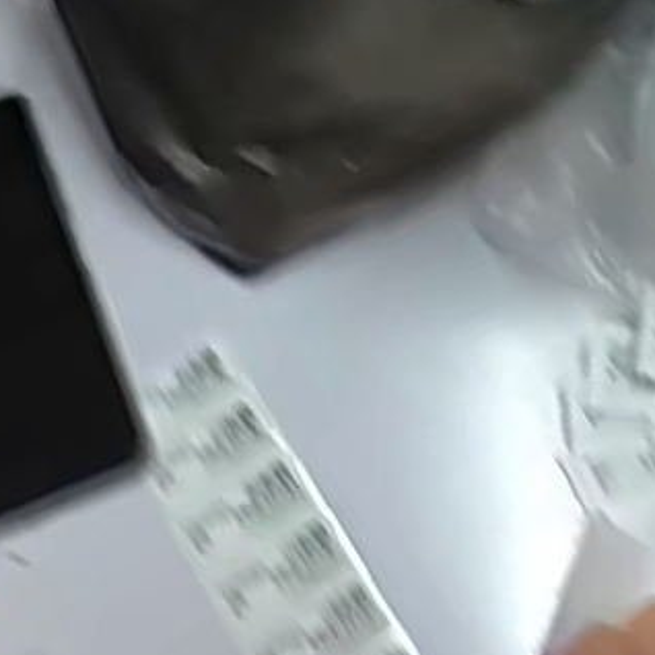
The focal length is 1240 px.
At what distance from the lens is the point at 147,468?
1.477 ft

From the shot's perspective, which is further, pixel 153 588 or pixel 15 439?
pixel 15 439

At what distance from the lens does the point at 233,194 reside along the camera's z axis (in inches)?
17.36

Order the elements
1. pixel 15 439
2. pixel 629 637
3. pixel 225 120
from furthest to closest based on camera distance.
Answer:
pixel 15 439
pixel 225 120
pixel 629 637

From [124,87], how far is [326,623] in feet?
0.653

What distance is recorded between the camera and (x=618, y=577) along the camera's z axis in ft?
1.402

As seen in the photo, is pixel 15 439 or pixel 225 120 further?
pixel 15 439

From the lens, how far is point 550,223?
44.4 centimetres

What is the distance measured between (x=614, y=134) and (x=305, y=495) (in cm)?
16.7

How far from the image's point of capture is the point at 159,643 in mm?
433

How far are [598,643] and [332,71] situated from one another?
7.72 inches

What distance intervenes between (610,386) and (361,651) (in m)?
0.126

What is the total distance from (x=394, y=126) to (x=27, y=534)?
0.638 feet

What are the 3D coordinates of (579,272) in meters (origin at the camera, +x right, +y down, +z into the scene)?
(0.092, -0.020, 0.446)

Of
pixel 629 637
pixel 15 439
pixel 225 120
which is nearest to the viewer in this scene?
pixel 629 637

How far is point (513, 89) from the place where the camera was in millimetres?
410

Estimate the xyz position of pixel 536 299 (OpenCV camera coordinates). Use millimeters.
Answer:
(77, -10, 451)

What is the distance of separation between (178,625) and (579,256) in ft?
0.628

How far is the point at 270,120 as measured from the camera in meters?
0.419

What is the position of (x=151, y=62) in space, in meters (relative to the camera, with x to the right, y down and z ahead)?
(-0.060, -0.090, 0.415)

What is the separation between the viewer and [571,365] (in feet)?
1.457

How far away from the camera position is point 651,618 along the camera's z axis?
0.374 m
